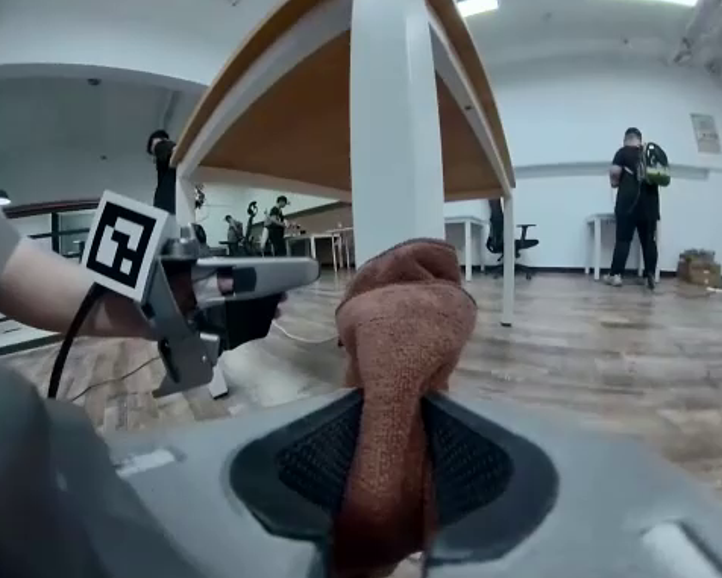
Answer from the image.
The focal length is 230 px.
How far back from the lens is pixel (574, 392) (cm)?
46 centimetres
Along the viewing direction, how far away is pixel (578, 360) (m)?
0.59 metres
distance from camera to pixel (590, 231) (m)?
1.92 metres
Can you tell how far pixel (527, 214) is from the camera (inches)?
96 inches
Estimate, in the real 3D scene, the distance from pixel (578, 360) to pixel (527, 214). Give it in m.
2.62 metres
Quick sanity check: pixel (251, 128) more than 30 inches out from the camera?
nope
